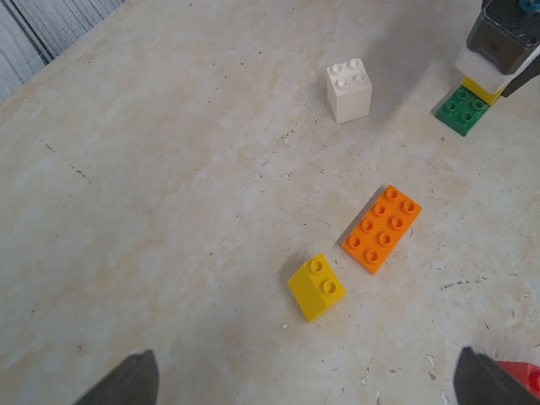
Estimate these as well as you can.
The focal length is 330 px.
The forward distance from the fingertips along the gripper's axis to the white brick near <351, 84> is 212 millimetres.
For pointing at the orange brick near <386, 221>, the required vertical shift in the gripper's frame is down.
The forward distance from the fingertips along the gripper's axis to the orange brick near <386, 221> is 145 millimetres.
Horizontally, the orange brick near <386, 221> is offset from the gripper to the right.
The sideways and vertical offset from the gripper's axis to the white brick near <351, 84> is 48 millimetres to the right and 28 millimetres up.
